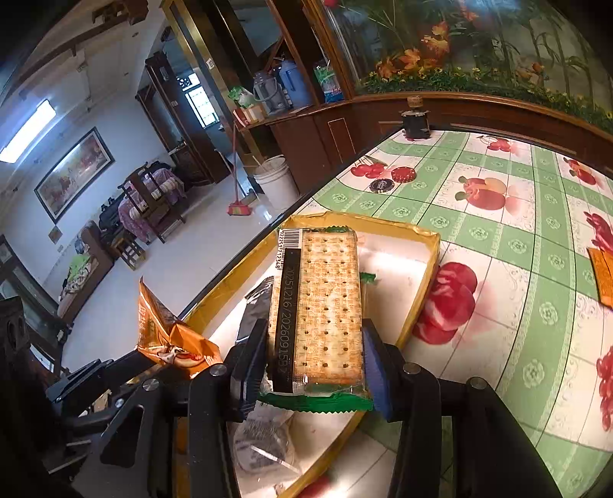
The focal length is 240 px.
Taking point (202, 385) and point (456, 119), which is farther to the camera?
point (456, 119)

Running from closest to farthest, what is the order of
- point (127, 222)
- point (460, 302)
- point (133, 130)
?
1. point (460, 302)
2. point (127, 222)
3. point (133, 130)

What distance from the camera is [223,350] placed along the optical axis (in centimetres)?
22.2

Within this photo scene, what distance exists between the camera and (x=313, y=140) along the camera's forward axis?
1318 millimetres

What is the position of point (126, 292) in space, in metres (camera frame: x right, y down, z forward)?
(-2.235, 0.349, 2.158)

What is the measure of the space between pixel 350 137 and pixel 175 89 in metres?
3.106

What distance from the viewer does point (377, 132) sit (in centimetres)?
116.7

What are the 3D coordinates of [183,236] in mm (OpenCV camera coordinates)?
(-1519, -324, 2469)

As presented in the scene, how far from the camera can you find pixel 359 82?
3.397ft

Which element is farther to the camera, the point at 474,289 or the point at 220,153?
the point at 220,153

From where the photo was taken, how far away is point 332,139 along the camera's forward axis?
128.7 centimetres

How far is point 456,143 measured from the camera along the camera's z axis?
1.174 feet

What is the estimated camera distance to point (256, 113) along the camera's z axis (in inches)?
59.46

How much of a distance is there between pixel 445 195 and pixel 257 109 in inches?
68.95

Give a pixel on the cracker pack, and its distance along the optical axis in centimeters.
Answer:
[318, 307], 11.7 centimeters

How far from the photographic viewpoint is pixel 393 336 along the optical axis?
0.175 m

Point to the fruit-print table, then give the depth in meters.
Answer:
(498, 230), 0.201 meters

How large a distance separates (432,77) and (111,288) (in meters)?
4.089

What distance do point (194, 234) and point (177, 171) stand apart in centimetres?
241.1
